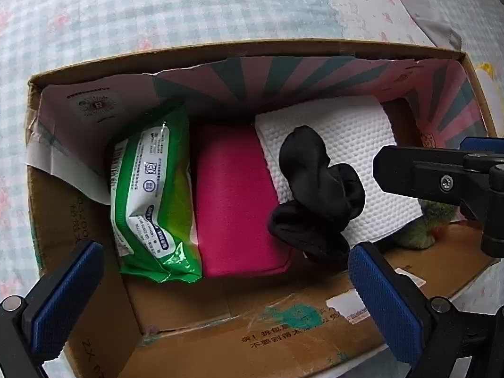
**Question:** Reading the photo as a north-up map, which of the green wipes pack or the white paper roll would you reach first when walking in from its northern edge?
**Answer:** the white paper roll

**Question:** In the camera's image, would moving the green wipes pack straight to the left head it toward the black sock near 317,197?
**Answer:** no

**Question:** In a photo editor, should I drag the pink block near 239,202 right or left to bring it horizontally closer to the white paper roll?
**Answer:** right

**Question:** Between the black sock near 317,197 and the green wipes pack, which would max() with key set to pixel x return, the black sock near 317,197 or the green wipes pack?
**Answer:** the black sock

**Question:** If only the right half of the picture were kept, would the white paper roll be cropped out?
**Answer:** no

